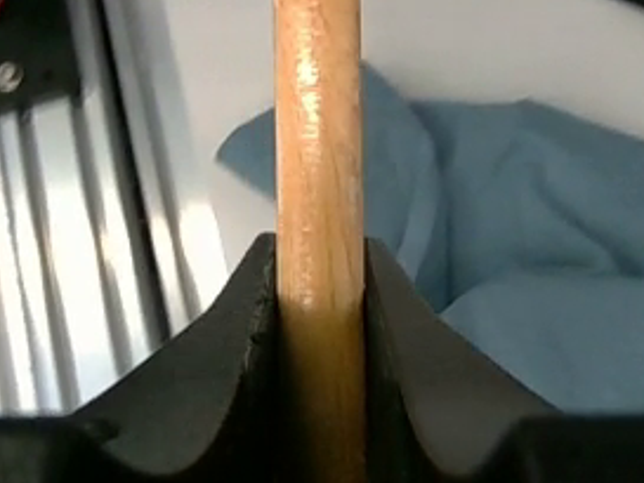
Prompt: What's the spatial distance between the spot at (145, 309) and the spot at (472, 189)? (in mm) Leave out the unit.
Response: 175

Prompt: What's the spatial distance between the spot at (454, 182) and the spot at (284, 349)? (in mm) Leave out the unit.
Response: 330

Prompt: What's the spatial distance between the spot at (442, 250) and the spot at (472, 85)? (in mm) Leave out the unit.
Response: 103

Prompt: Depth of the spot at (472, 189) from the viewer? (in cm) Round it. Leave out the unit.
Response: 43

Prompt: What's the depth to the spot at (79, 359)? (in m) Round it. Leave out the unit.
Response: 0.47

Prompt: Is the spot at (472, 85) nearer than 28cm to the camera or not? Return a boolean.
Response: false

